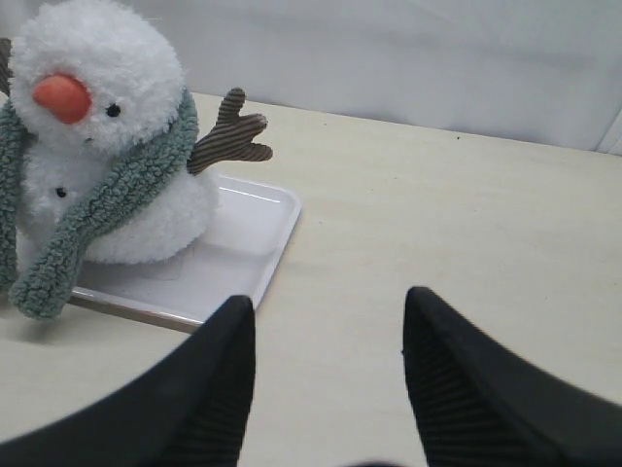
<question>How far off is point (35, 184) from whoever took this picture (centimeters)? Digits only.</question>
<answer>32.1</answer>
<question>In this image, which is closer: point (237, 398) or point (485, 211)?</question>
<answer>point (237, 398)</answer>
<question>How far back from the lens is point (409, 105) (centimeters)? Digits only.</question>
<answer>67.8</answer>
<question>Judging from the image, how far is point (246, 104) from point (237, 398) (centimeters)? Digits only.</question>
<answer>62.2</answer>
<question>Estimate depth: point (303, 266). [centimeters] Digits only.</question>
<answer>40.9</answer>
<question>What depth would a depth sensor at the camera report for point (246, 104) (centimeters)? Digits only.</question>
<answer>68.5</answer>
